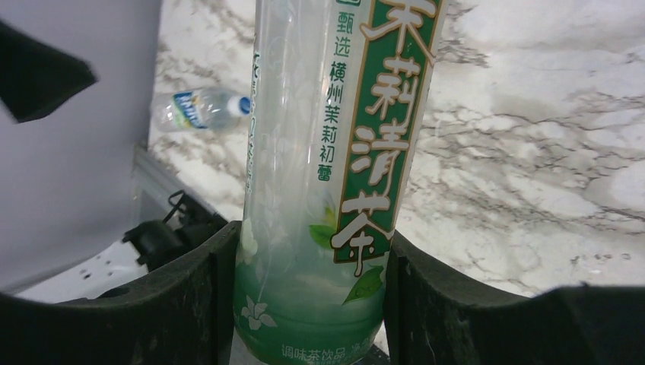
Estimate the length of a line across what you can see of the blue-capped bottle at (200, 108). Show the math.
Actual span ≈ 5.8 cm
Edges: (200, 88), (200, 129)
Apparent span = 129 - 88 = 41 px
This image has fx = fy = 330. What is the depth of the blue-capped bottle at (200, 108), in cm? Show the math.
Depth = focal length * actual span / apparent span = 330 * 5.8 / 41 = 46.7 cm
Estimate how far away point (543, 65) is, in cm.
29.0
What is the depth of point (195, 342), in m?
0.08
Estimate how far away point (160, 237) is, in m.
0.51
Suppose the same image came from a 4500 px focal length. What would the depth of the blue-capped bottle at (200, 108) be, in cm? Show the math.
Depth = focal length * actual span / apparent span = 4500 * 5.8 / 41 = 636.6 cm
